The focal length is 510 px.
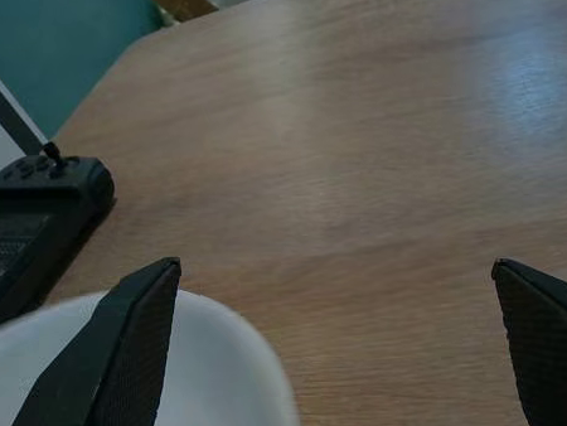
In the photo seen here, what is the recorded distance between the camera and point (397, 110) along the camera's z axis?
283mm

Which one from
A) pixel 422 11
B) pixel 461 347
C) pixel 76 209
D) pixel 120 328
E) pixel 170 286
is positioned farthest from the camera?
pixel 422 11

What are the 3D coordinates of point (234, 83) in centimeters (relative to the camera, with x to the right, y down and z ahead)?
(-3.7, -9.9, 39.3)

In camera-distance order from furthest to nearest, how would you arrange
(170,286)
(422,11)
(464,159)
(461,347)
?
(422,11), (464,159), (461,347), (170,286)

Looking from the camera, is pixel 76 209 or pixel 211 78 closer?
pixel 76 209

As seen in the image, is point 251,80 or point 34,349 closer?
point 34,349

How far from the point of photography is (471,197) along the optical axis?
0.212 metres

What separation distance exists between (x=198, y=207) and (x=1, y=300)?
10.6 centimetres

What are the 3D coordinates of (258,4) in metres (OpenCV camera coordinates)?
(-0.025, -0.213, 0.523)

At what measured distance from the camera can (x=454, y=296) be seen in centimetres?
17.9

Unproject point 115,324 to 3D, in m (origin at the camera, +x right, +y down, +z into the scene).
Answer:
(-0.026, 0.018, 0.081)

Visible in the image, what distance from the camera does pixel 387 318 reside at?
0.599 feet

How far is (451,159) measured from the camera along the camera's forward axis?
23.5 cm

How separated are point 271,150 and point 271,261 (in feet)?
0.305

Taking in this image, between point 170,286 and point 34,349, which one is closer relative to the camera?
point 170,286

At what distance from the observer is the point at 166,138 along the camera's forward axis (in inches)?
14.39

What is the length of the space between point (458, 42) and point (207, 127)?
17.1 cm

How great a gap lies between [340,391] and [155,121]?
287mm

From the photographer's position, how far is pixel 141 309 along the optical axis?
89 millimetres

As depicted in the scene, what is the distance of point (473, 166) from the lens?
0.226 m

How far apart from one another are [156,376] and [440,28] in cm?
31.6

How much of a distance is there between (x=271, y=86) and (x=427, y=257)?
0.210m

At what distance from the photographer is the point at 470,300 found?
17.6 centimetres
